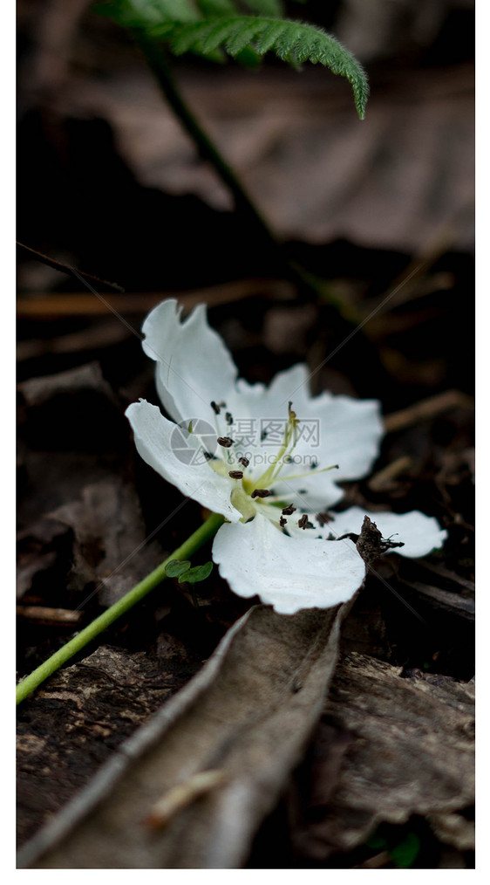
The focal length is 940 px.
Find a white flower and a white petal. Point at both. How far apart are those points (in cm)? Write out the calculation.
White flower: pixel (264, 466), depth ~ 12.2 cm
White petal: pixel (316, 436), depth ~ 13.4 cm
Gap across the image ~ 0.9 cm
Depth gap = 13.4 - 12.2 = 1.2 cm
Distance = sqrt(gap across the image**2 + depth gap**2) = sqrt(0.9**2 + 1.2**2) = 1.5 cm
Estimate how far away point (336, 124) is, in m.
0.19
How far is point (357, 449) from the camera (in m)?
0.13
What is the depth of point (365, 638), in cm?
10.9
